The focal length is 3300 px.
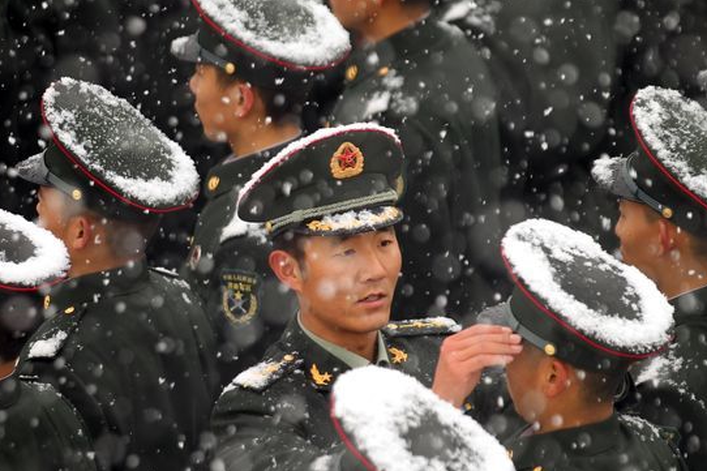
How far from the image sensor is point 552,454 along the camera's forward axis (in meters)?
8.30

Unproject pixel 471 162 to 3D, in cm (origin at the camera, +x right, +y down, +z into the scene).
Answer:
(42, -26, 1163)

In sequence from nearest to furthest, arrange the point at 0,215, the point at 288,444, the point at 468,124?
1. the point at 288,444
2. the point at 0,215
3. the point at 468,124

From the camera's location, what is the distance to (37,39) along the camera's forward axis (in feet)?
44.6

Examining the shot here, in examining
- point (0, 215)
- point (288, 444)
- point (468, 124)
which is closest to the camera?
point (288, 444)

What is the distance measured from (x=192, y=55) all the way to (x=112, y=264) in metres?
1.49

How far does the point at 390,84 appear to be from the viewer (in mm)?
11588

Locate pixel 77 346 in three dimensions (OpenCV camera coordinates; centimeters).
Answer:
(-83, 33, 994)

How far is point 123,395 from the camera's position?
9.99 m

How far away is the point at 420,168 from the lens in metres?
11.4

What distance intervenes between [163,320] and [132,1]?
400cm

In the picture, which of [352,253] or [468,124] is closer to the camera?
[352,253]

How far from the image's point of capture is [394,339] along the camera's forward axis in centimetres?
915

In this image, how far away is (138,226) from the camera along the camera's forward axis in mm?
10535

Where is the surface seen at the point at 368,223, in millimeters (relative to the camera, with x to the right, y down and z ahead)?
(40, -31, 8744)

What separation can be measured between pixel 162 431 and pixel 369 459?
347cm

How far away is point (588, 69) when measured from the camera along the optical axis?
12486 millimetres

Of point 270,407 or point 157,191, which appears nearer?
point 270,407

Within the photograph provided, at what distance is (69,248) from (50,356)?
71 centimetres

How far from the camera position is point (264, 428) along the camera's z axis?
829cm

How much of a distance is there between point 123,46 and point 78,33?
34cm

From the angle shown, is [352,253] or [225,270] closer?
[352,253]

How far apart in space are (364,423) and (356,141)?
2.22 m
